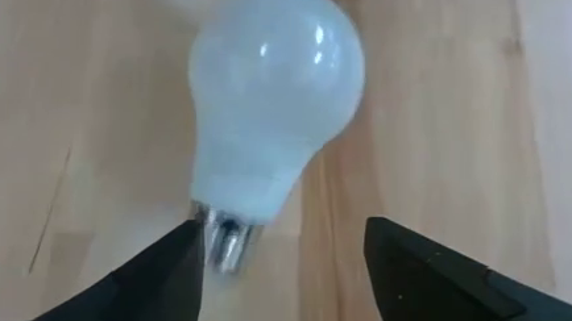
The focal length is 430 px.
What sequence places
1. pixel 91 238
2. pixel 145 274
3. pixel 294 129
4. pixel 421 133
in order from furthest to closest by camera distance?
pixel 421 133
pixel 91 238
pixel 294 129
pixel 145 274

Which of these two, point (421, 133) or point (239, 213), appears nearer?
point (239, 213)

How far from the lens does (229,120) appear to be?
12.9cm

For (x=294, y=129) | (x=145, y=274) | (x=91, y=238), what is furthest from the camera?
(x=91, y=238)

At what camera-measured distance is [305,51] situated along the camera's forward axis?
0.125 metres

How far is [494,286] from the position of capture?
0.072 m

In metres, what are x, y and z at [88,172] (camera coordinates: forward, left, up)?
(0.165, 0.078, -0.005)

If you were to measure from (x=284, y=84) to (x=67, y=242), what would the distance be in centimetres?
10.2

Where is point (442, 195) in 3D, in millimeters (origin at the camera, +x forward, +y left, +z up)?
(171, -60, -14)

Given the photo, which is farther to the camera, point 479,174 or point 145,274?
point 479,174

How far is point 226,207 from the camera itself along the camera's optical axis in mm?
131

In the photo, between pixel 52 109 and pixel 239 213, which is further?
pixel 52 109

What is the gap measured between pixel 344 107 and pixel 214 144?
0.041 m

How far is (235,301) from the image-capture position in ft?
0.506

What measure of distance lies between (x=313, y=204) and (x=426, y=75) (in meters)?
0.075

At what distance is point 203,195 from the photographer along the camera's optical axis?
134 mm

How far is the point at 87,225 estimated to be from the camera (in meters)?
0.158

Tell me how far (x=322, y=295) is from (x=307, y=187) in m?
0.041

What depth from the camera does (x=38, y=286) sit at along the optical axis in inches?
5.93

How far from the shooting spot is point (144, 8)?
0.189 m

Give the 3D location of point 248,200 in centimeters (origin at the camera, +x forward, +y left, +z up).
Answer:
(13.1, 1.2, -1.2)

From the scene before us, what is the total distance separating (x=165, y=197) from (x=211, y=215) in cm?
3.6

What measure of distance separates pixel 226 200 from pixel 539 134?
0.134 meters
